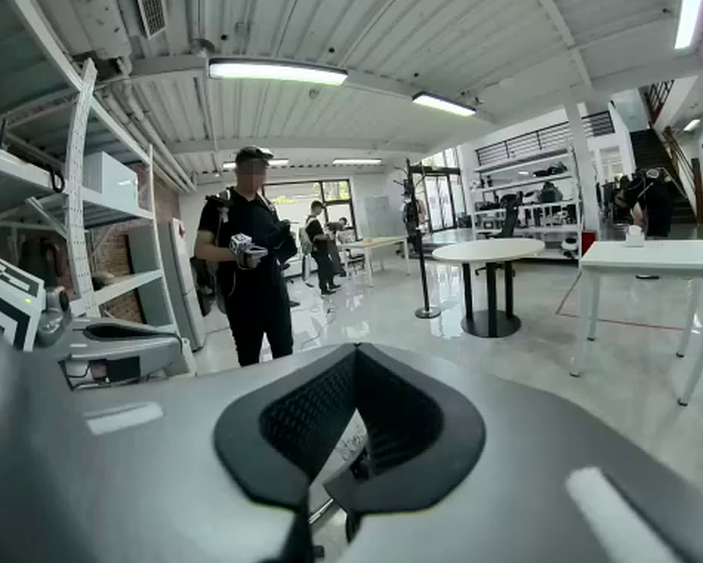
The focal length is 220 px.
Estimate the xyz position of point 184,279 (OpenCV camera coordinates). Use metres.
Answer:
(-1.820, 0.037, 2.149)

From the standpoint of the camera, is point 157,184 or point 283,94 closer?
point 283,94

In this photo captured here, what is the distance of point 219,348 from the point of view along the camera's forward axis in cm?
232.6

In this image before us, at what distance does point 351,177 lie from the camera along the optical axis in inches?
190.07

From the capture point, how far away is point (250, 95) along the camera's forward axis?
190.6cm

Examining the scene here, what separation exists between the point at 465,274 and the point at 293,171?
14.320 ft

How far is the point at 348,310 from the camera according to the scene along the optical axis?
2944 mm

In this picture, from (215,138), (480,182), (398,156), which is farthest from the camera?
(398,156)

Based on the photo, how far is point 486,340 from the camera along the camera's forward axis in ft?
5.505

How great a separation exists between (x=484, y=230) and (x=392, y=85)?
2748mm

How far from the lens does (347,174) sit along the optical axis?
15.846 feet

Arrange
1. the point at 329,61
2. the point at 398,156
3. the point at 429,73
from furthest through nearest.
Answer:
the point at 398,156, the point at 429,73, the point at 329,61

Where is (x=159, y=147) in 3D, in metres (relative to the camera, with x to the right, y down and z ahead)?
(-2.485, -1.566, 1.996)

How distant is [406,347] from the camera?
1882 millimetres

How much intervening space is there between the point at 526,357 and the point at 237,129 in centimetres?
423.8

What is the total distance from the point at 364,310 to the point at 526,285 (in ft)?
6.898

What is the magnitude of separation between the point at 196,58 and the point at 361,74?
1653 millimetres

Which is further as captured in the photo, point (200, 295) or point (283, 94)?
point (200, 295)

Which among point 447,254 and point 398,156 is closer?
point 447,254

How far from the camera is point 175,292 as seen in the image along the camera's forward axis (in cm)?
207.9

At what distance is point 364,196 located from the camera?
4.980 meters

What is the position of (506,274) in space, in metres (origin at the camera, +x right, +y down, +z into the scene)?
(1.390, -0.016, 1.766)

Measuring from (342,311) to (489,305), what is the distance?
1.772 m
